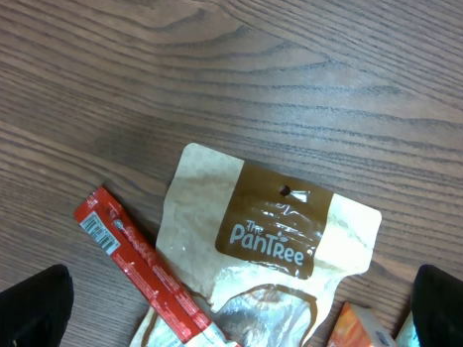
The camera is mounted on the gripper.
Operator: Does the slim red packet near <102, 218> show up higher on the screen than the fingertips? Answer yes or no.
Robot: Yes.
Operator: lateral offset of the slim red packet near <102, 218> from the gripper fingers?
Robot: Around 10 cm to the left.
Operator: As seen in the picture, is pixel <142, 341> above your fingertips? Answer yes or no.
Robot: No.
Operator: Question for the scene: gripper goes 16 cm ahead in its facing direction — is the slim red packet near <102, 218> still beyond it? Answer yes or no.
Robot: no
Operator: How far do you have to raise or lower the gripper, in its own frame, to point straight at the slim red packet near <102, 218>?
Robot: The gripper should go 6 cm down.
